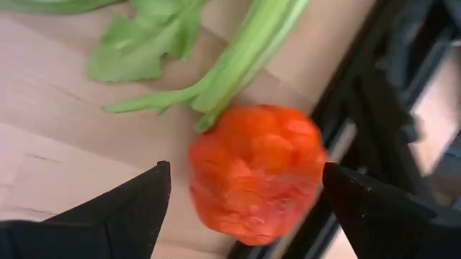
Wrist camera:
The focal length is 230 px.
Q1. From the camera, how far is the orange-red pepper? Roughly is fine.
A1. 11 cm

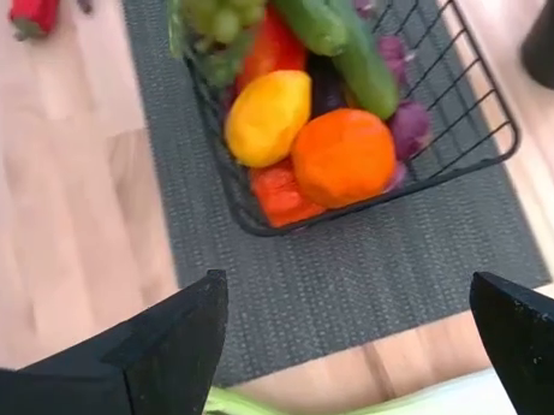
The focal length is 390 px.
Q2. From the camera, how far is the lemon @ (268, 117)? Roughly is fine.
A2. 27 cm

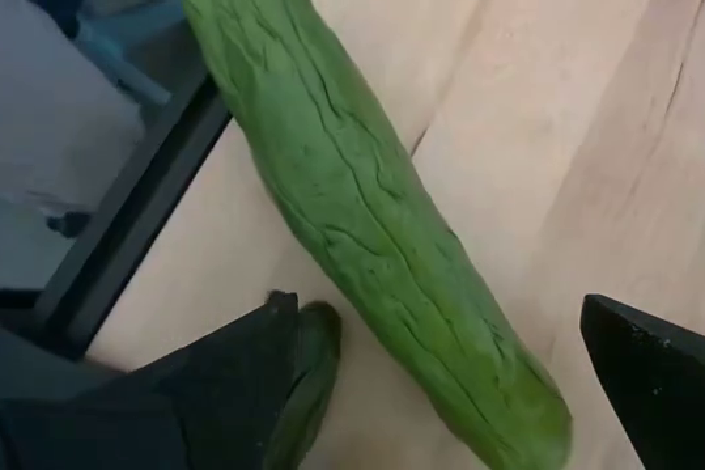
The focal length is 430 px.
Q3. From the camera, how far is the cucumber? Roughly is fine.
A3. 10 cm

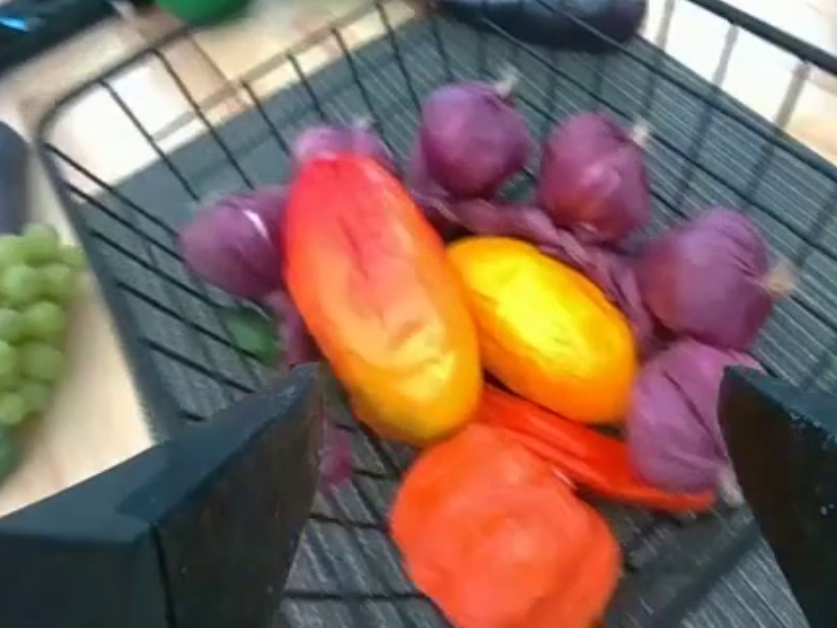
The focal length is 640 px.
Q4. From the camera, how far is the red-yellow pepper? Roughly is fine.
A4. 22 cm

